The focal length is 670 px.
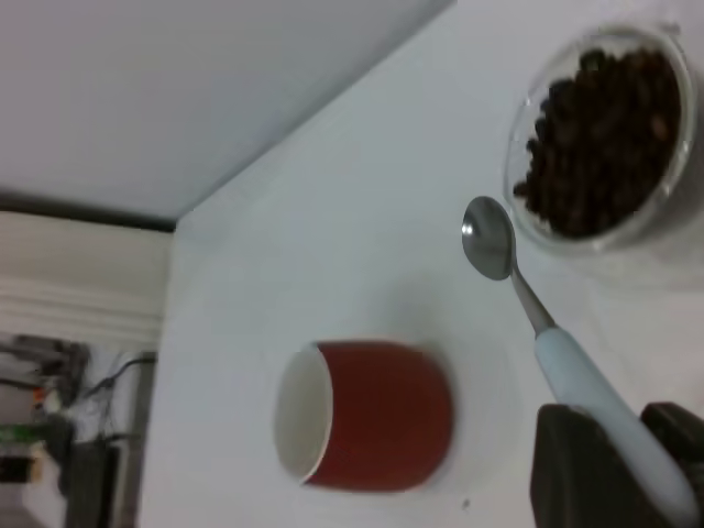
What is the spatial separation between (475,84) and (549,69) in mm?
155

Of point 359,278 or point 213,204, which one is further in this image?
point 213,204

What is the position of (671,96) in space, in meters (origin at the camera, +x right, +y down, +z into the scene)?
(0.113, -0.060, 0.234)

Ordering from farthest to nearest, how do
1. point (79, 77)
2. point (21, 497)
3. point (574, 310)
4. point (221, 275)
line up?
point (21, 497) > point (221, 275) > point (79, 77) > point (574, 310)

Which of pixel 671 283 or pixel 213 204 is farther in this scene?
pixel 213 204

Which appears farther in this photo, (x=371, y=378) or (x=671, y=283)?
(x=371, y=378)

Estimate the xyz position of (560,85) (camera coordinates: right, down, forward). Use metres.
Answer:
(0.089, -0.077, 0.279)

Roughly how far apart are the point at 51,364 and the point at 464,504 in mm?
1954

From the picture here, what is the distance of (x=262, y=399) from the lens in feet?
2.122

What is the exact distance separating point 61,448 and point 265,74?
1.538 m

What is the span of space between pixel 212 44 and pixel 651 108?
0.421 metres

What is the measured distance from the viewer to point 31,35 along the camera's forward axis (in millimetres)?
578

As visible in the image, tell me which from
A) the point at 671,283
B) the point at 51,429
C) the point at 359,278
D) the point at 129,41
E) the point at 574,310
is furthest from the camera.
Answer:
the point at 51,429

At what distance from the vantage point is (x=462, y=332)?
414 millimetres

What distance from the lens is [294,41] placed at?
0.562 meters

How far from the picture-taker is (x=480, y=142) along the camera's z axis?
426mm

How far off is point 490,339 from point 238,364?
1.247ft

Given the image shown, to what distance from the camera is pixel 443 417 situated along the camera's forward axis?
1.312 feet

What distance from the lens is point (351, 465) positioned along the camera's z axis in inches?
14.62

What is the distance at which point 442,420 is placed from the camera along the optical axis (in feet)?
1.310

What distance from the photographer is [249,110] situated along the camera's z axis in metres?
0.673

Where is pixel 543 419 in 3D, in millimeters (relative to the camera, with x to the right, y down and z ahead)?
(35, 27, 120)

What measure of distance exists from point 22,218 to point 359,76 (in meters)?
0.555
